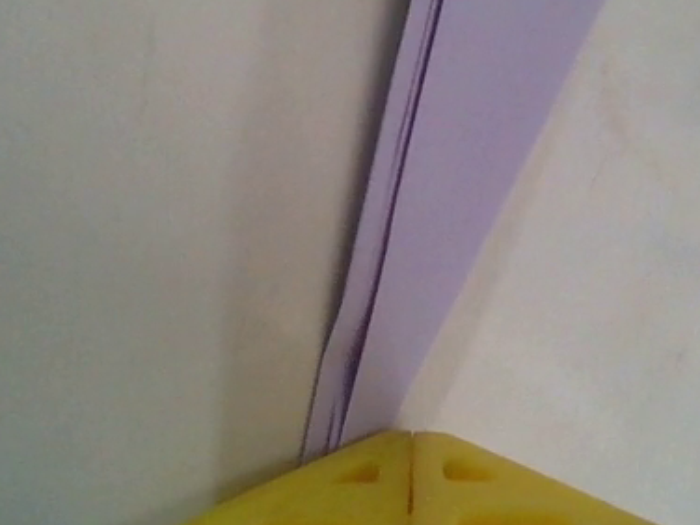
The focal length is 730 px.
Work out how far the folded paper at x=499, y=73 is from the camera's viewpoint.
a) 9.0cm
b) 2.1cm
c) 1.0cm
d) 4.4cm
a)
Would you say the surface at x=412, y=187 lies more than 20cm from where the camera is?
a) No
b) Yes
a)
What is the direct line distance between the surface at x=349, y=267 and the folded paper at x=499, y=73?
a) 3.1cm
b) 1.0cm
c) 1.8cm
a)
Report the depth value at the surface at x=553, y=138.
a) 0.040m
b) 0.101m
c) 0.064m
b)
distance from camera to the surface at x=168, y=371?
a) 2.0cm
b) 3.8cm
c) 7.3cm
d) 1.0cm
c)
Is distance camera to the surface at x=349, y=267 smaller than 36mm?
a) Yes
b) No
b)
